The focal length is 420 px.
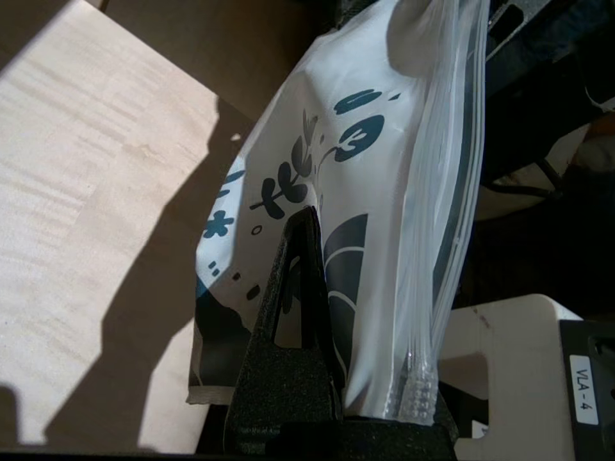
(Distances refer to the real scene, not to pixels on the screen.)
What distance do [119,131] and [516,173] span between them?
1.667 feet

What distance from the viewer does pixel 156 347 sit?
0.817 ft

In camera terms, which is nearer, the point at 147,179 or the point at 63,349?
the point at 63,349

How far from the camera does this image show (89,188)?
253mm

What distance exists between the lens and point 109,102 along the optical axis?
0.916 feet

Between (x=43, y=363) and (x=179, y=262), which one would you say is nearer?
(x=43, y=363)

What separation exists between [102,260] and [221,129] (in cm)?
14.4

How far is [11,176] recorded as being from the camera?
22.7 cm

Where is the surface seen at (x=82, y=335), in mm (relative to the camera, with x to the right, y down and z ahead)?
(-126, 59, 225)

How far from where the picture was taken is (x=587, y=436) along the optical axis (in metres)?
0.248

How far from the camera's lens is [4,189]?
8.77 inches

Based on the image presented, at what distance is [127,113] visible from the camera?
0.285 m

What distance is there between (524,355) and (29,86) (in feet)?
1.216

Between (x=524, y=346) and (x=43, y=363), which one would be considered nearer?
(x=43, y=363)

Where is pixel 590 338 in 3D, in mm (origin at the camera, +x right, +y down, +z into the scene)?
(183, 70, 279)

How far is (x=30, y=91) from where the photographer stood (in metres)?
0.246

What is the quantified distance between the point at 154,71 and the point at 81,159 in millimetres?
97

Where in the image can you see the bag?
(384, 161)
